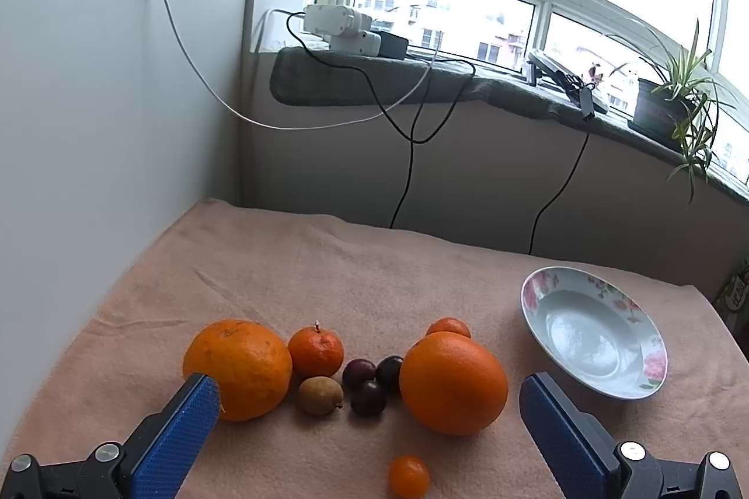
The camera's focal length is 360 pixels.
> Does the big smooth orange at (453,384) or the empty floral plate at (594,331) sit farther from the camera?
the empty floral plate
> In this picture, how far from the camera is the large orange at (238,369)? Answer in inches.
7.5 inches
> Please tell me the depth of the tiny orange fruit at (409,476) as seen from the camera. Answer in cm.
18.1 centimetres
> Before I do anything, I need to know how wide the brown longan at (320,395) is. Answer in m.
0.030 metres
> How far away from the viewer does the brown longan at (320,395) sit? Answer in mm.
220 millimetres
